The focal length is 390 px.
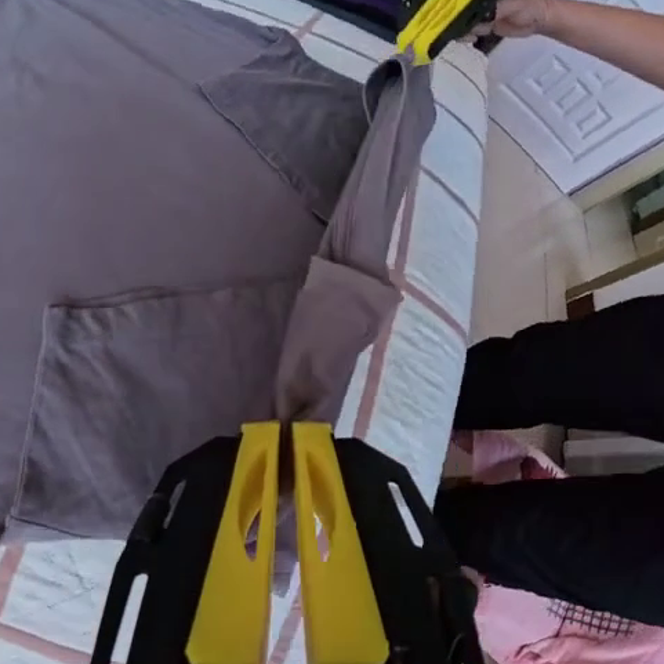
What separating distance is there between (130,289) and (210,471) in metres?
0.199

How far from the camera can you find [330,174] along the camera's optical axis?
13.92 inches

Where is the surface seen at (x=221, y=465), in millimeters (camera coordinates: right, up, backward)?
(-29, -35, -94)

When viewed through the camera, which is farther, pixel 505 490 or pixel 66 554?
pixel 505 490

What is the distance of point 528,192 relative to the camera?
1.835 meters

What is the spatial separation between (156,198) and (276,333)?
0.145 metres

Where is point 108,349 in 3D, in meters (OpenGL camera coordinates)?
(-0.142, -0.006, -0.223)

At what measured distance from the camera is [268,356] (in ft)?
0.876

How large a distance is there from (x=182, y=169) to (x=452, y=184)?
0.314m

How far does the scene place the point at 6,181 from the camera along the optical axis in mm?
231

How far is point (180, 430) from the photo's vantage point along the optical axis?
0.732ft

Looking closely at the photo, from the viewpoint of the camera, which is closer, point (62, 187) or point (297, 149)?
point (62, 187)

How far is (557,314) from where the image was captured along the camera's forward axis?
1604mm

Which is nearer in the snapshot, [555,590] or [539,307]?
[555,590]

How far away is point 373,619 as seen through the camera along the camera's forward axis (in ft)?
0.192

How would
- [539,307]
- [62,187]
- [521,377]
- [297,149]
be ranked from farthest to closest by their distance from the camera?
1. [539,307]
2. [521,377]
3. [297,149]
4. [62,187]

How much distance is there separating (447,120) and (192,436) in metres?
0.528

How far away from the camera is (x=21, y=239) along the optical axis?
0.224 m

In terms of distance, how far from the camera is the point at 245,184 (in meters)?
0.319

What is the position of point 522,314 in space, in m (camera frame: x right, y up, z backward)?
(0.744, 0.098, -1.460)

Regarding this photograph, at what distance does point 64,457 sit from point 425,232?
0.378m

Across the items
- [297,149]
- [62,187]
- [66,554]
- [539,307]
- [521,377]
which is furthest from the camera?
[539,307]

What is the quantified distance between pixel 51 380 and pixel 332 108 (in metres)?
0.368
